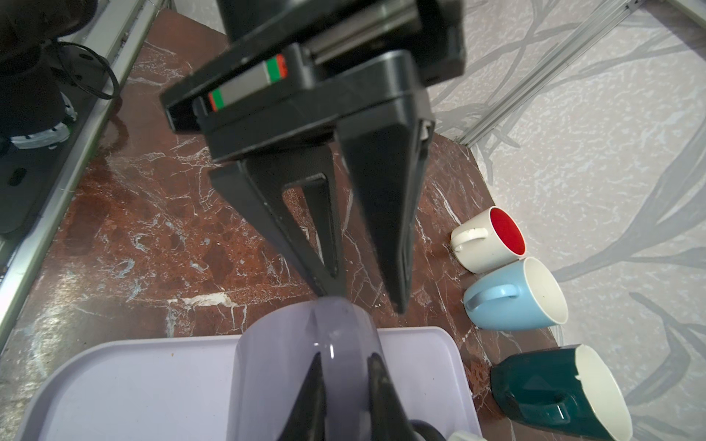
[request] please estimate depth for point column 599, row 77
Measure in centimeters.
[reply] Roughly 49.7 centimeters.
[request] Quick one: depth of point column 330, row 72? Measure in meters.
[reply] Roughly 0.070 meters.
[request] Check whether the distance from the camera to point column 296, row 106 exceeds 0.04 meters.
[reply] Yes.
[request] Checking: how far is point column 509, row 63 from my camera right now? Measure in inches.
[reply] Roughly 22.1 inches.
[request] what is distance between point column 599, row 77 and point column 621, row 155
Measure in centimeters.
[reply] Roughly 16.0 centimeters.
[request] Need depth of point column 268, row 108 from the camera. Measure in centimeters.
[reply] Roughly 7.2 centimeters.
